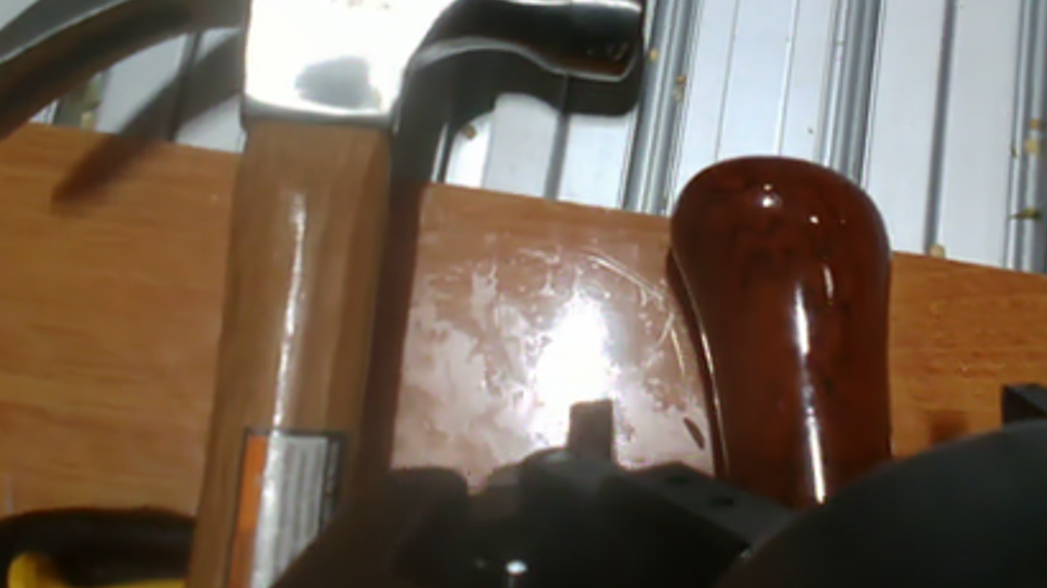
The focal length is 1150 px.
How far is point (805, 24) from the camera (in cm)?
28.8
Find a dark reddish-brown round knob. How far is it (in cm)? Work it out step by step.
Position in the image: (780, 249)
Endpoints: (701, 333), (888, 330)
Apparent span = √((888 − 701)² + (333 − 330)²) = 187 px
True span ≈ 3.5 cm
Depth = focal length × true span / apparent span = 1150 × 3.5 / 187 = 21.5 cm
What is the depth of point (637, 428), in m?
0.257
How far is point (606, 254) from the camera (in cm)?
26.8
